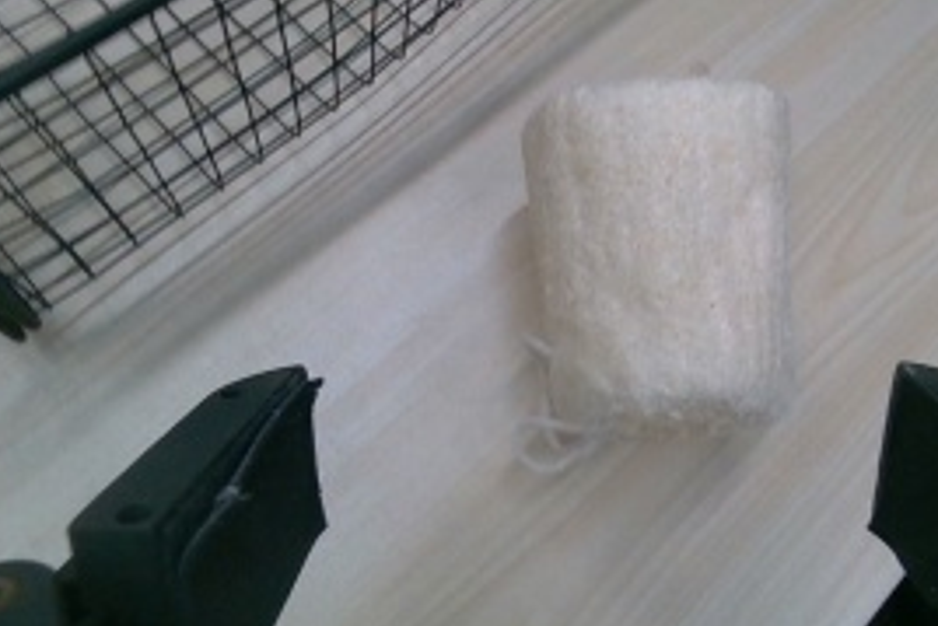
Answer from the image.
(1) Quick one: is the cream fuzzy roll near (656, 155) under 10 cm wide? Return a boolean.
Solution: True
